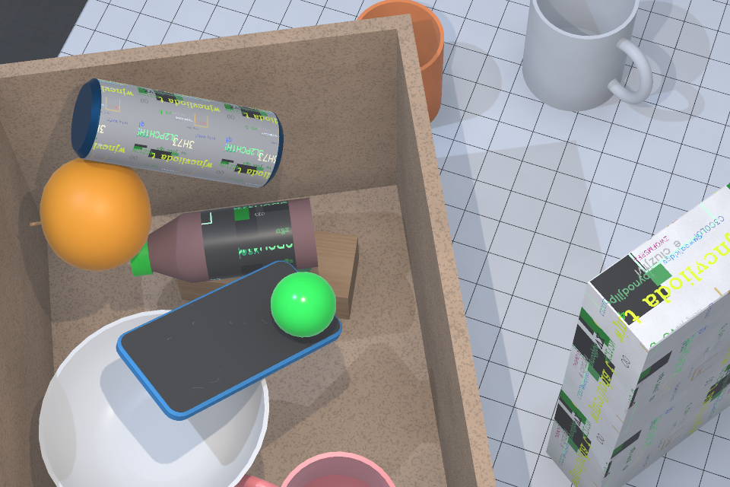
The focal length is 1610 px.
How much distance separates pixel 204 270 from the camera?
1109 millimetres

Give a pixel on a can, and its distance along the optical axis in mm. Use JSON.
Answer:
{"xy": [176, 134], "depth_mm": 1052}

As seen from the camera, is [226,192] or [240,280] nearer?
[240,280]

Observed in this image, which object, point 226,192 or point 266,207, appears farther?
point 226,192

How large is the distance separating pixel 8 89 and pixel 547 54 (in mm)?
421

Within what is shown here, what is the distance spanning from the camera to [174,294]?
4.073ft

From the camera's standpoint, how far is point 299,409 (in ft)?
3.93

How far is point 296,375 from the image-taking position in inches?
47.62

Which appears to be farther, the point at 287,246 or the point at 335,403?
the point at 335,403

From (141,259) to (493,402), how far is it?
0.940 ft

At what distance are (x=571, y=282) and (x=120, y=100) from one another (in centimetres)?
39.7

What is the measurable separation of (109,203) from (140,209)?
2.4cm

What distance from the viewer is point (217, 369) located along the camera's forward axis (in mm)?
1026

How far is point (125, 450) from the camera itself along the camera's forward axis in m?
1.07

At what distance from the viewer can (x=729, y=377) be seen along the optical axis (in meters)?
1.11

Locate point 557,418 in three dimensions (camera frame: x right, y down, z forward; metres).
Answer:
(0.133, 0.121, 1.116)

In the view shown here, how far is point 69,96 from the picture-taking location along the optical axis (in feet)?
3.63

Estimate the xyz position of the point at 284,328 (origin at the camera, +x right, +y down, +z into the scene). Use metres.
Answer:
(-0.052, 0.055, 1.043)

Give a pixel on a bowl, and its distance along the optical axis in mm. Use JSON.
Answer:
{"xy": [131, 431], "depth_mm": 1077}
